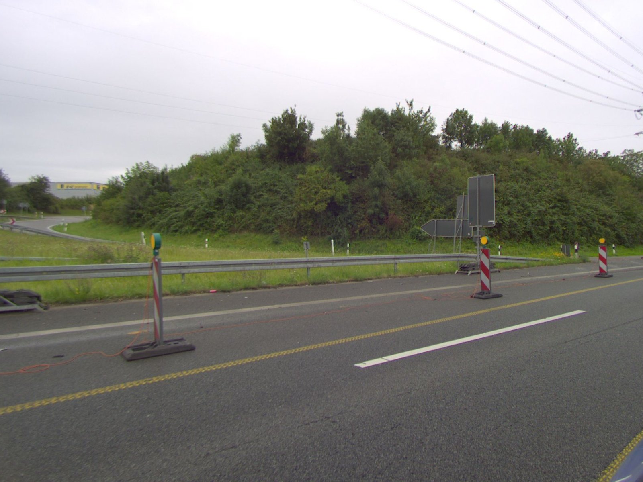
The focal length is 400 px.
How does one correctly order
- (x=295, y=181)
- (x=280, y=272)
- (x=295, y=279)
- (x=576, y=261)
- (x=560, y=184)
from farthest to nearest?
(x=560, y=184) → (x=295, y=181) → (x=576, y=261) → (x=280, y=272) → (x=295, y=279)

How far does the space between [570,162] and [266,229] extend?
48.4 m

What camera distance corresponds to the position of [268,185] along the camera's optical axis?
42149 mm

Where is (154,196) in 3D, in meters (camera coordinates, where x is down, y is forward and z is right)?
(-4.75, 44.81, -18.41)

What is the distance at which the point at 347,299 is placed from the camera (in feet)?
29.8

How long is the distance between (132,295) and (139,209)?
3833 centimetres

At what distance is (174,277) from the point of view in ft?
40.7

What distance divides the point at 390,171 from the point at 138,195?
28235 millimetres

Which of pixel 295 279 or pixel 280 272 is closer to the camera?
pixel 295 279

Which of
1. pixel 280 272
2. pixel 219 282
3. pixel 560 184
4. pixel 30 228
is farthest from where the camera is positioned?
pixel 560 184

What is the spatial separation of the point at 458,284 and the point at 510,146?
56253 millimetres

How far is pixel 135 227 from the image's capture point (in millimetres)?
44670

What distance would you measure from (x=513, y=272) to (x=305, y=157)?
3486 cm

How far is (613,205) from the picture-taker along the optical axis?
47321mm

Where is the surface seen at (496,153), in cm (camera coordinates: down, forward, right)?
(-1116, 5161, 2307)

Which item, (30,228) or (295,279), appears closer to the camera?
(295,279)

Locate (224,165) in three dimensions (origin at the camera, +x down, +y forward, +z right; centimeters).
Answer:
(-872, 4842, -1164)

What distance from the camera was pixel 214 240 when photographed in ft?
123

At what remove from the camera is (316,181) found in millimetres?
35753

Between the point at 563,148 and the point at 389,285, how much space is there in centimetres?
6986

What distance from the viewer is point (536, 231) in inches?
1453

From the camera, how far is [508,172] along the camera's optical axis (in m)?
39.1

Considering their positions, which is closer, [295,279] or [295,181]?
[295,279]
